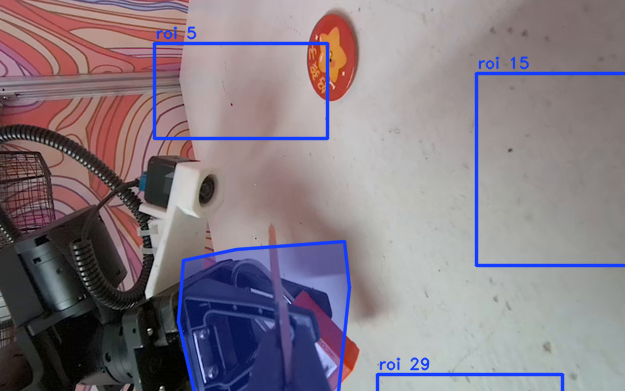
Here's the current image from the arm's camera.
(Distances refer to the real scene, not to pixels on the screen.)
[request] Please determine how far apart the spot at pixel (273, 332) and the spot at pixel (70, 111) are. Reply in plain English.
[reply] About 31.4 inches, straight-line.
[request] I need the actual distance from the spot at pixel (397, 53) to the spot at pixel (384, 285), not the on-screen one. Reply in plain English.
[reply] Somewhere around 4.9 inches.
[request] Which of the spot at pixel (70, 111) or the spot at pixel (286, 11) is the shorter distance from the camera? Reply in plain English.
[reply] It looks like the spot at pixel (286, 11) is nearer.
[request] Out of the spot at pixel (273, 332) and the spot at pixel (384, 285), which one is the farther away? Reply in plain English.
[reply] The spot at pixel (384, 285) is farther.
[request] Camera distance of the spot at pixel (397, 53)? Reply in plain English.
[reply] I'd say 6.4 inches.
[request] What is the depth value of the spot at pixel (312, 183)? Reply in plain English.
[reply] 10.4 inches, roughly.
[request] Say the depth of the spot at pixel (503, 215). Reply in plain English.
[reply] About 5.4 inches from the camera.
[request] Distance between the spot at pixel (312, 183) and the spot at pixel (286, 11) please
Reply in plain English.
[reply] Roughly 5.1 inches.
